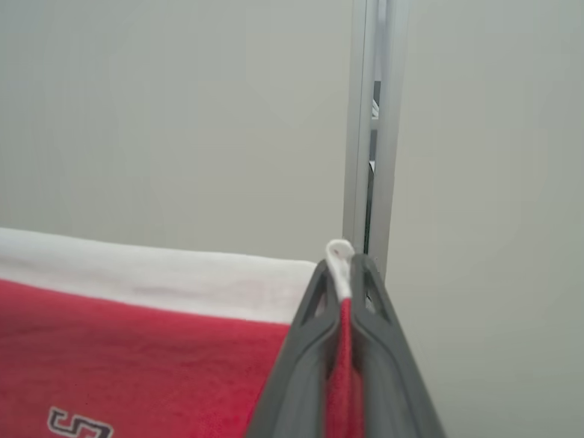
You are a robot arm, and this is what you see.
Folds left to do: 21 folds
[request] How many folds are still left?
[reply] There are 21 folds left to do.
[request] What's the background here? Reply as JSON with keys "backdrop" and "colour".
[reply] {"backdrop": "plain wall panels", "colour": "pale grey"}
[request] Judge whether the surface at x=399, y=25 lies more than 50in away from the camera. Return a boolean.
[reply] false
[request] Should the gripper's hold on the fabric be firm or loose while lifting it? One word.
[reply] Firm
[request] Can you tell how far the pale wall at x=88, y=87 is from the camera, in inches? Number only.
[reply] 27.7
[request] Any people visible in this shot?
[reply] No, nobody in view.
